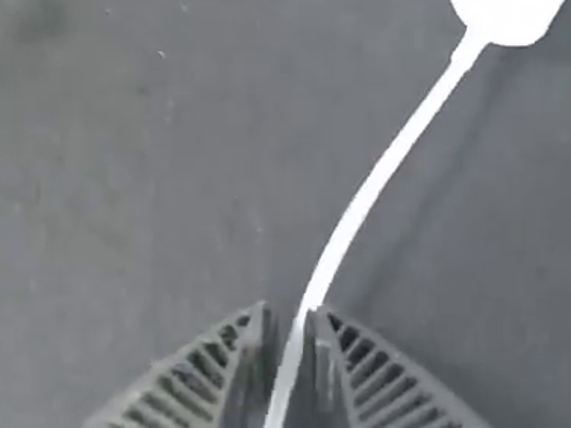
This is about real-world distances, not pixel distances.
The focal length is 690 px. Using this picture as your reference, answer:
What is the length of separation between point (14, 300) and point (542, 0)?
12.1cm

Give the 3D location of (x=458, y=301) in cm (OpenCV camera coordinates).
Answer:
(3.3, 1.7, 12.9)

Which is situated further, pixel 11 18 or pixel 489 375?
pixel 11 18

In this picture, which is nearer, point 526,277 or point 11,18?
point 526,277

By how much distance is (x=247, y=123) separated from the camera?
145mm

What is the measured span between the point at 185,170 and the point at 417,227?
49mm

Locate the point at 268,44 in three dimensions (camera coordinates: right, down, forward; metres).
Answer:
(-0.004, -0.037, 0.151)

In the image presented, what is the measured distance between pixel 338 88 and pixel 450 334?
0.185ft

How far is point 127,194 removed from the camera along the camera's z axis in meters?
0.14

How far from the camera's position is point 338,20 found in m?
0.15

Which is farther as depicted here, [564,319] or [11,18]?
[11,18]

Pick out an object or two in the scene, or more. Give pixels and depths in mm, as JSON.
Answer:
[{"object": "thin dip tube", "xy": [371, 198], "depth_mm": 137}, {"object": "black table", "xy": [40, 40], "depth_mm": 157}]

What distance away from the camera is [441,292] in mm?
129

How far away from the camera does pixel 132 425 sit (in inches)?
3.75

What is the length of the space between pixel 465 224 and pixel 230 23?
68 millimetres

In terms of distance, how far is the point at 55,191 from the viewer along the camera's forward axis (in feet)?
0.47

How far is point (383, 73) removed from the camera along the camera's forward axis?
14.6 cm

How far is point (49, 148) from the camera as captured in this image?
0.486 ft
